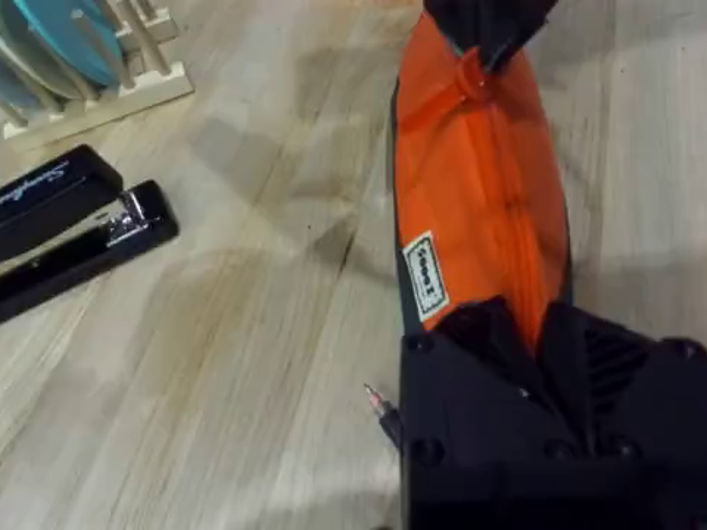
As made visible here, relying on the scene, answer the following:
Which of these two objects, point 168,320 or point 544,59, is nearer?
point 168,320

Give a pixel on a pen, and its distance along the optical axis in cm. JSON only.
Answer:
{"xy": [382, 417], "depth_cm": 24.9}

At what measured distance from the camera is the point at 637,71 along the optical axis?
33.4 centimetres

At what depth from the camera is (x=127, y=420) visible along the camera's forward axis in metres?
0.28

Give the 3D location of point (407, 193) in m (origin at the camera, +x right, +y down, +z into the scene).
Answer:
(0.026, -0.034, 0.256)

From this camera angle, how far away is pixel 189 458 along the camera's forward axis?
262 mm

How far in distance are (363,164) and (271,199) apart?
60 millimetres

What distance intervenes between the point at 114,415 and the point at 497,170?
0.731ft

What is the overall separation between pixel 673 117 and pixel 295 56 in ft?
0.84

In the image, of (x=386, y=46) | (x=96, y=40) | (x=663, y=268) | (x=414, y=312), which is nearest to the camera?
(x=414, y=312)

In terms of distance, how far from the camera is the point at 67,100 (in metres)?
0.37

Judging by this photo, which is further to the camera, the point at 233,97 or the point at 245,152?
the point at 233,97

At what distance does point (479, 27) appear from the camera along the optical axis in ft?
0.66

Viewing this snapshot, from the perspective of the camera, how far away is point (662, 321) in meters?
0.25

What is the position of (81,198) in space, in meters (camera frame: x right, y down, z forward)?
(-0.138, -0.034, 0.284)

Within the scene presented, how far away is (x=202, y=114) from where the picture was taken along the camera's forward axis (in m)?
0.38

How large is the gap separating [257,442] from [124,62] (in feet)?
0.99

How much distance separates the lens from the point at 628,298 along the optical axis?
0.862 ft

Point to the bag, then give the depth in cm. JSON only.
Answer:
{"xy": [479, 192], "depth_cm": 20.1}
